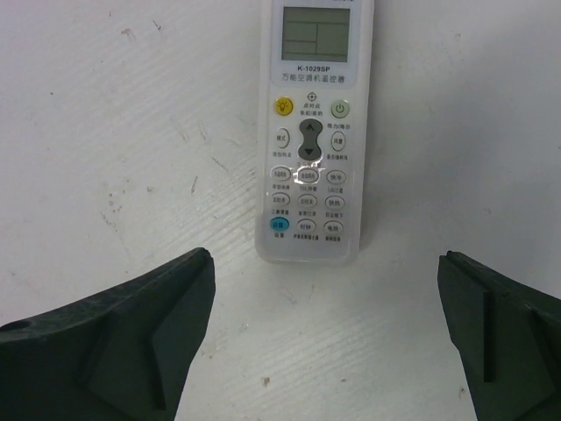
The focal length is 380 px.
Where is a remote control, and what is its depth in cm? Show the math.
Location: (316, 31)
Edge pixels: (259, 128), (366, 132)
Size in the image = √((366 - 259)² + (132 - 128)²) = 107 px
True size ≈ 4.8 cm
Depth = focal length · true size / size in the image = 380 · 4.8 / 107 = 17.0 cm
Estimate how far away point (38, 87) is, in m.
0.198
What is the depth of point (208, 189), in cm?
19.9
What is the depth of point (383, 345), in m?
0.204
